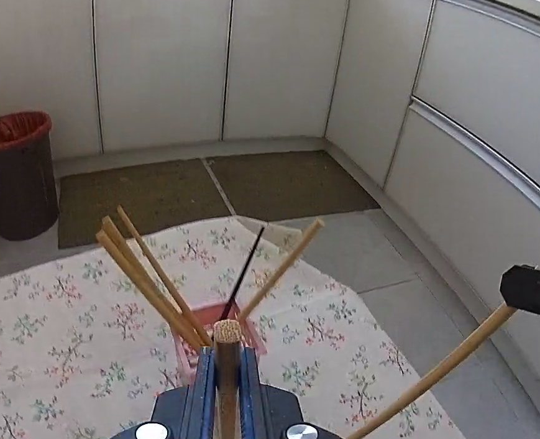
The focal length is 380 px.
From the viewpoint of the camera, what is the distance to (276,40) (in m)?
1.15

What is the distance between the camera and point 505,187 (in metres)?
0.75

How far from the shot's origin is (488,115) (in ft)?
2.50

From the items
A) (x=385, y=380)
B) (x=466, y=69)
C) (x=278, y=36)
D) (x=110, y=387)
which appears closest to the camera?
(x=110, y=387)

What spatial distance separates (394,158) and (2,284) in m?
1.04

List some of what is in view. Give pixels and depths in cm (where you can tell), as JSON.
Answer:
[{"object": "floral tablecloth", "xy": [56, 357], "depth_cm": 39.0}, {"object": "brown bin", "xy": [16, 177], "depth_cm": 79.3}, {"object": "bamboo chopstick", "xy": [227, 407]}]

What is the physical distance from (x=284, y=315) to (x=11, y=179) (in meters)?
0.75

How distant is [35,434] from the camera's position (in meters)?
0.31

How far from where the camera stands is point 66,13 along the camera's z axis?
2.762 ft

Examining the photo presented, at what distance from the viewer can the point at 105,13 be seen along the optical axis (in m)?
0.89

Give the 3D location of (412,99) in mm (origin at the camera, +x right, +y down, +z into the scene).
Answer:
(400, -342, 989)

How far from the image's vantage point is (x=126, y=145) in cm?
117.4

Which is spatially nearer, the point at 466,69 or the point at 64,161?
the point at 466,69

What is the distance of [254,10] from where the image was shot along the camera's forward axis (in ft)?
3.47

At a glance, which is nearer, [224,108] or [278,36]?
[278,36]

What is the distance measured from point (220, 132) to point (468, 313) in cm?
96.0

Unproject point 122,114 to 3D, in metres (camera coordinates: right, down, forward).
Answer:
(-0.449, -0.337, 1.103)

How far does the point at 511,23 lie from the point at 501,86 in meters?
0.15
